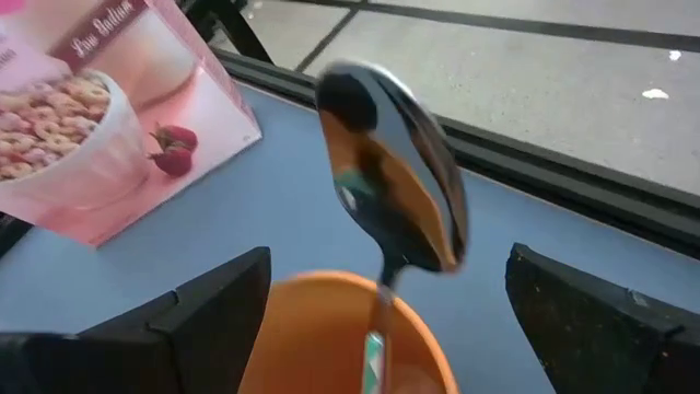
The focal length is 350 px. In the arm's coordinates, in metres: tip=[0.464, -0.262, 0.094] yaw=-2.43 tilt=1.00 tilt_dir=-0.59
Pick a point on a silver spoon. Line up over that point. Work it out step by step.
Silver spoon: pixel (395, 164)
Where the gripper would land: (385, 257)
Gap right in the image ≈ 0.016 m
Gap up in the image ≈ -0.002 m
Image right, in the arm's axes = (cos(yaw), sin(yaw)) = (cos(-2.43), sin(-2.43)) = (-0.757, -0.653)
Image up, in the arm's axes = (-sin(yaw), cos(yaw)) = (0.653, -0.757)
Move = gap right × image right + gap up × image up = 0.016 × (-0.757, -0.653) + (-0.002) × (0.653, -0.757) = (-0.013, -0.009) m
New position = tip + move = (0.464, -0.262) + (-0.013, -0.009) = (0.451, -0.271) m
Distance to move = √((-0.013)² + (-0.009)²) = 0.016 m
Already lined up (within 0.02 m)? 0.016 < 0.02, so yes
